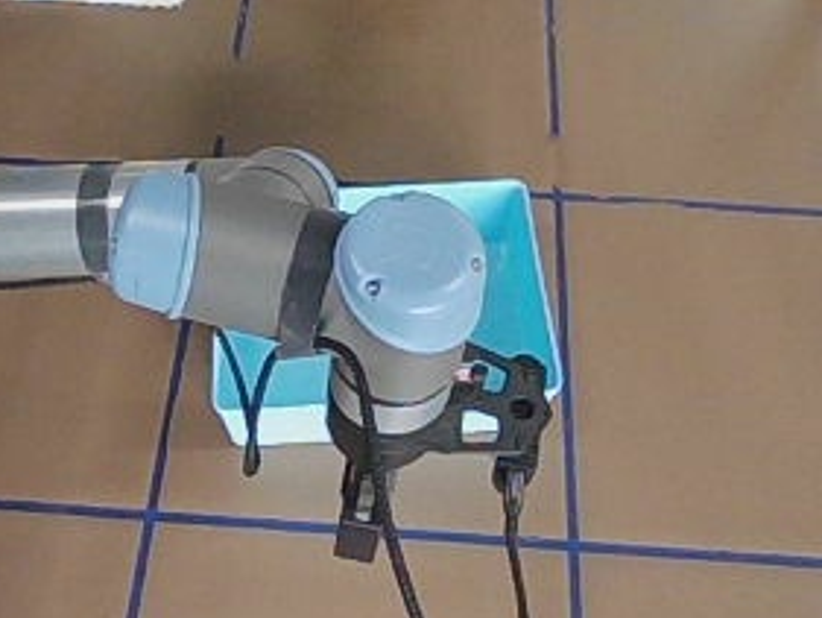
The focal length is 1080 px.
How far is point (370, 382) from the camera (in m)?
0.584
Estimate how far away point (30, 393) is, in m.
1.095
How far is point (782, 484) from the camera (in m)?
1.042
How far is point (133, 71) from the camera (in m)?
1.344
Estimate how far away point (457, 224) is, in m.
0.536
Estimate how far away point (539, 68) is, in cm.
135.3
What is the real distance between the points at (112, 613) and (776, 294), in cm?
75.1
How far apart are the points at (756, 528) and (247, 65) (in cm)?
78.0
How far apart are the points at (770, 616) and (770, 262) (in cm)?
38.6
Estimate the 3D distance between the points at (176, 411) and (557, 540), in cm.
39.1
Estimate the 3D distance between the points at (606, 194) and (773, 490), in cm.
36.8
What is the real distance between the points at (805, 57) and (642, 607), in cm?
74.4
